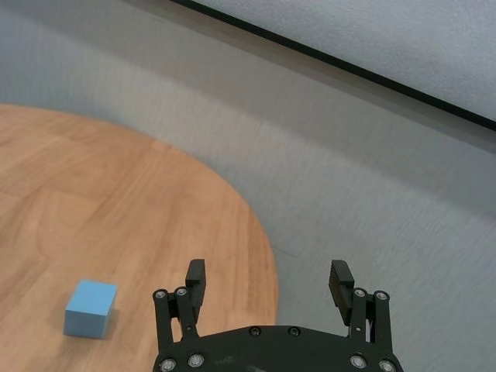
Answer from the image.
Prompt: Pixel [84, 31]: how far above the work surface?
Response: 5.5 in

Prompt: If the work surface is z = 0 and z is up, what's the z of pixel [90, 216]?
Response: 0.0 in

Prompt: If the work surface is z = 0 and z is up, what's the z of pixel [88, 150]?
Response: 0.0 in

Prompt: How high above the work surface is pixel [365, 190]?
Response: 2.8 in

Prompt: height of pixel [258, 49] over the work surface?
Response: 8.6 in

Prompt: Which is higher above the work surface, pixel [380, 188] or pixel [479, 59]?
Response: pixel [479, 59]

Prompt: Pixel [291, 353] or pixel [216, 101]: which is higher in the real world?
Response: pixel [291, 353]

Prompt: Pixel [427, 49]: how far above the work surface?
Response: 11.8 in

